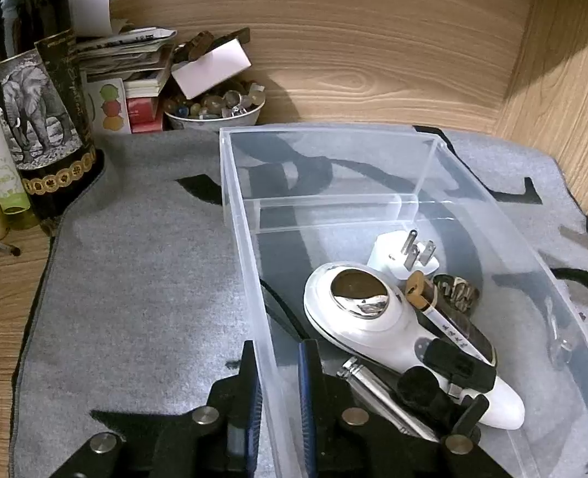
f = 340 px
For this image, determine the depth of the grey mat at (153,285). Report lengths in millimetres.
I'd estimate 203 millimetres.
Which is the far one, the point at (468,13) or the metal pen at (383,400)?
Looks like the point at (468,13).
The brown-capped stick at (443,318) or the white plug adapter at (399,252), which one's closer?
The brown-capped stick is nearer.
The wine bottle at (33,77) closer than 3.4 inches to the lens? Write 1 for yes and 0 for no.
0
